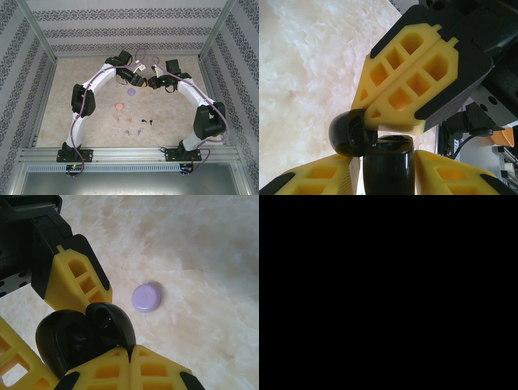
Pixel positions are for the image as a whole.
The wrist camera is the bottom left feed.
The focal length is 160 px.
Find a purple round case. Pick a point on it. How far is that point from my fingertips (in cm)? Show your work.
Where the fingertips would meet: at (130, 354), depth ≈ 9.3 cm
Purple round case: at (146, 298), depth ≈ 26.2 cm
Forward = object depth - fingertip depth = 26.2 - 9.3 = 16.9 cm
Right of the fingertips ≈ 2.7 cm
Down from the fingertips ≈ -2.9 cm
Distance = √(forward² + right² + down²) = √(16.9² + 2.7² + (-2.9)²) = 17.4 cm
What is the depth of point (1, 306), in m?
0.500
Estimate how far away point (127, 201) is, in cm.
37.6
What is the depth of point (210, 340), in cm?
22.1
